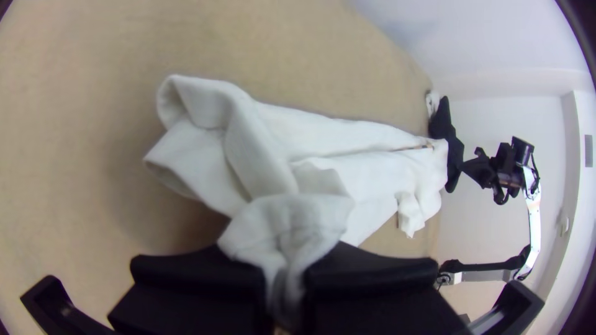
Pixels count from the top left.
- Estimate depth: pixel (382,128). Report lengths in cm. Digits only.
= 30
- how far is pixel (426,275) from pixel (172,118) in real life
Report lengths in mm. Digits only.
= 129
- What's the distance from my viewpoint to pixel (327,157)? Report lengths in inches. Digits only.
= 8
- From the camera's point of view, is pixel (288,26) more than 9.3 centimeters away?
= yes
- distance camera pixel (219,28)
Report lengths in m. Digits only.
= 0.16
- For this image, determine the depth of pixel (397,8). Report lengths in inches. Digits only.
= 13
